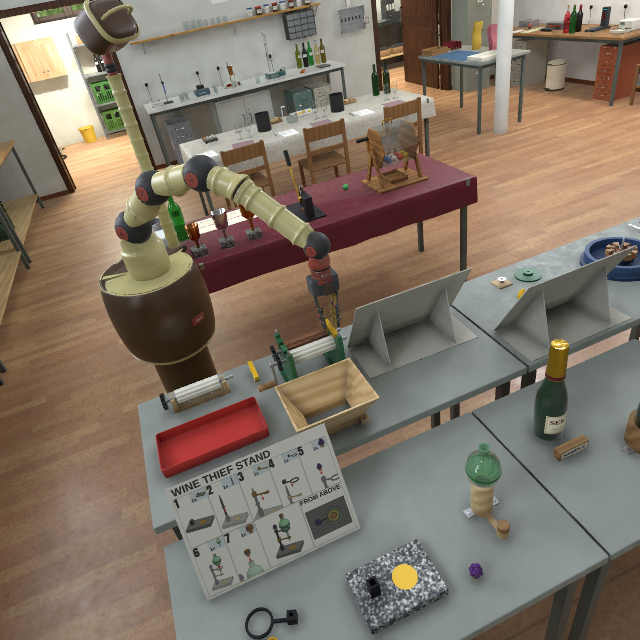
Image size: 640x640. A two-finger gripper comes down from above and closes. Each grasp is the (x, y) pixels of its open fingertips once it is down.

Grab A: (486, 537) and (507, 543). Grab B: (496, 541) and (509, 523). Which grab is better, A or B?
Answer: B

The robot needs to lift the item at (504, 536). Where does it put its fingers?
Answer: [[492, 529], [513, 534]]

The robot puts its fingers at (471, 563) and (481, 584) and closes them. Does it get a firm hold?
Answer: Yes

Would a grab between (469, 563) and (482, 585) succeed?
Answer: Yes

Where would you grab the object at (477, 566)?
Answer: [[465, 571], [487, 575]]

